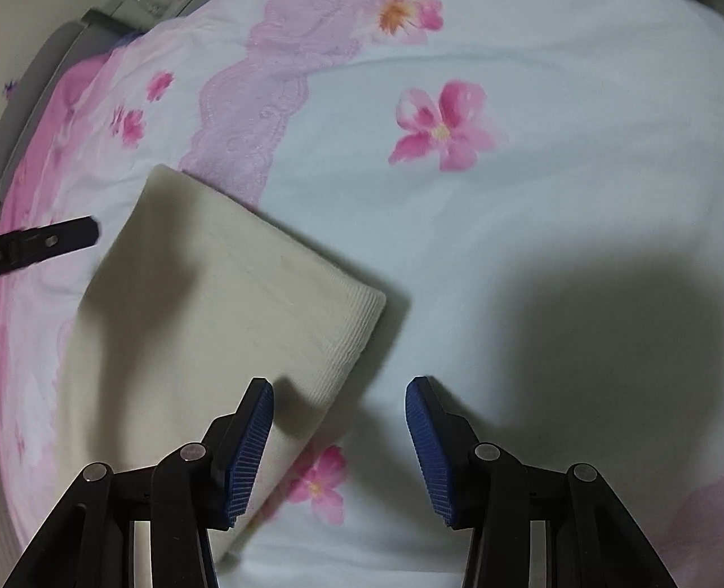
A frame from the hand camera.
1. Next: point (448, 234) or point (630, 324), which is closer to the camera?
Point (630, 324).
2. Say the depth of point (571, 267).
9.1 cm.
3. In this picture, how far from the camera is point (547, 186)?
9.7 cm.
4. How far is point (263, 521) from where the picture was taken?
13.0 cm.
5. How far does point (285, 275) lie from the point of view of this shot?
14.0 cm.
6. i need the depth for point (395, 197)
12.8 cm.
